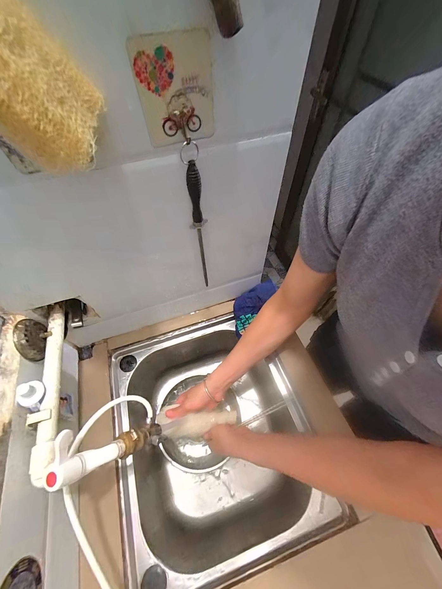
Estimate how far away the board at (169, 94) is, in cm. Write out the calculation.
Edges: (170, 31), (170, 144)
True span ~ 11.5 cm
Apparent span = 144 - 31 = 113 px
Focal length ~ 230 px
Depth = focal length * true span / apparent span = 230 * 11.5 / 113 = 23.4 cm
